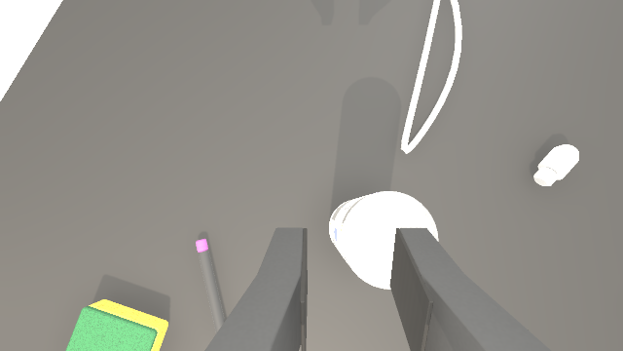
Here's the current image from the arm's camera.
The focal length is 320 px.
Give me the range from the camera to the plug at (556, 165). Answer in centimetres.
It's 29.1 cm away.
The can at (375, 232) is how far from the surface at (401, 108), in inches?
They're about 7.2 in apart.
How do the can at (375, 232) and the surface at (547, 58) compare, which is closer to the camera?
The can at (375, 232), I think.
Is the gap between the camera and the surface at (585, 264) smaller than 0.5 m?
Yes.
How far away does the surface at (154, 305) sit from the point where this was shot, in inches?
11.7 in or so.
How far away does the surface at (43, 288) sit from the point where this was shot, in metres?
0.299 m or so.
